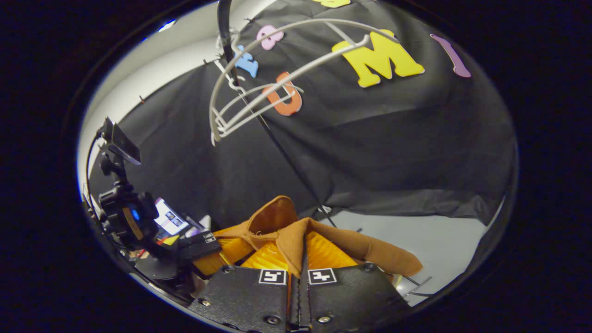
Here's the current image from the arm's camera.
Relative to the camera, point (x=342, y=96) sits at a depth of 59.8 cm.
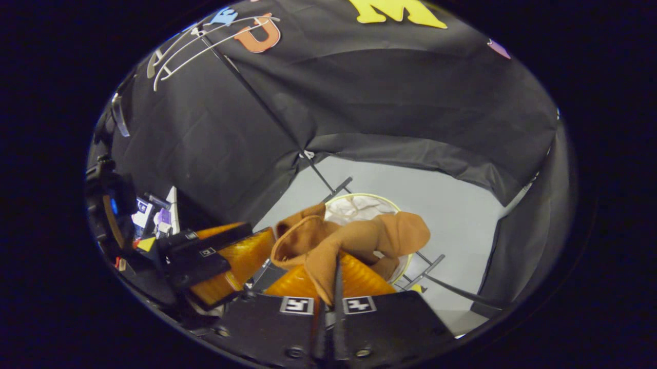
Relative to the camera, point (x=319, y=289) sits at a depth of 8.9 cm.
